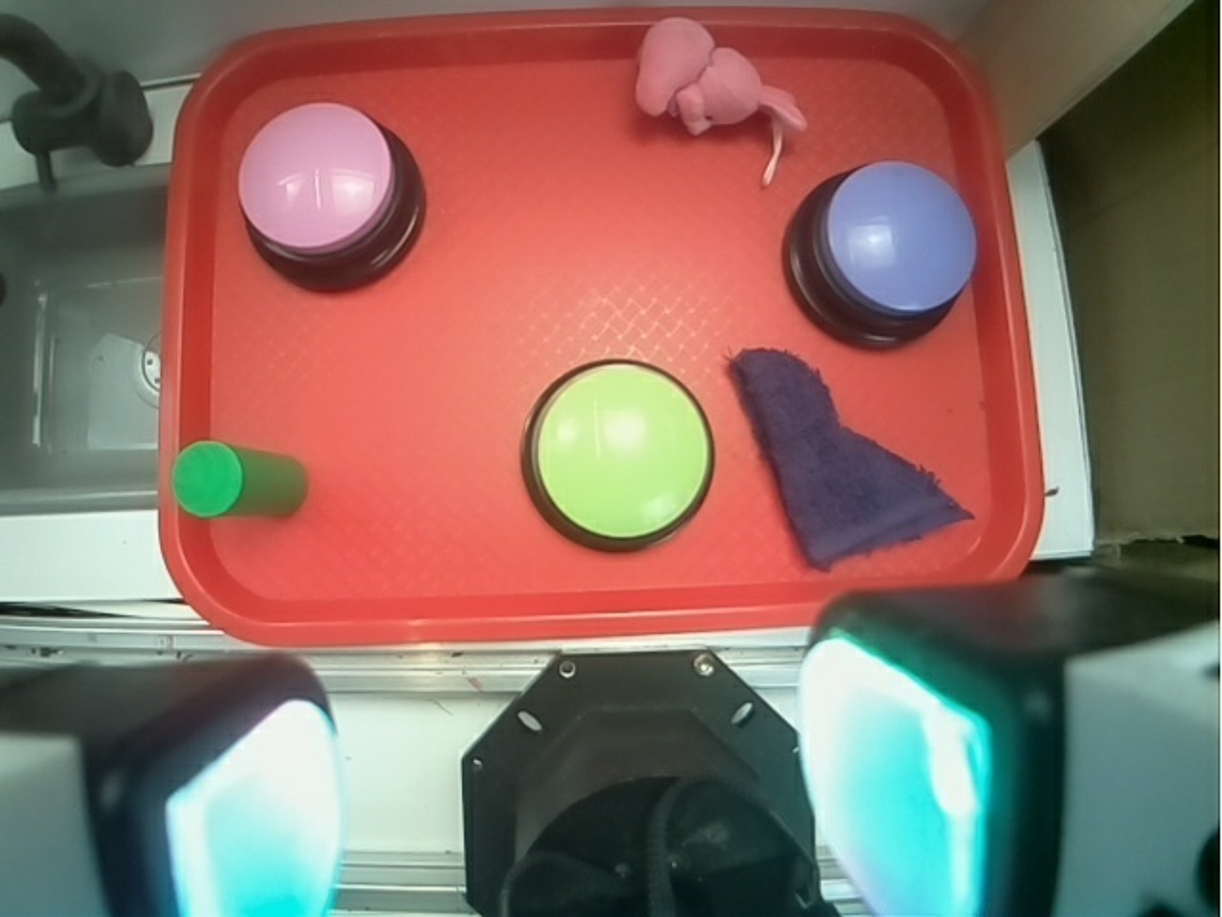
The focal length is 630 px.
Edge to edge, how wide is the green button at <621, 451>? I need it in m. About 0.079 m.
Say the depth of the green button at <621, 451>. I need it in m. About 0.260 m.
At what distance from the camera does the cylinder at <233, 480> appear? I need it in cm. About 22.8 cm.
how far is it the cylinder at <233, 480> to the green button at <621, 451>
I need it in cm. About 14.8 cm.
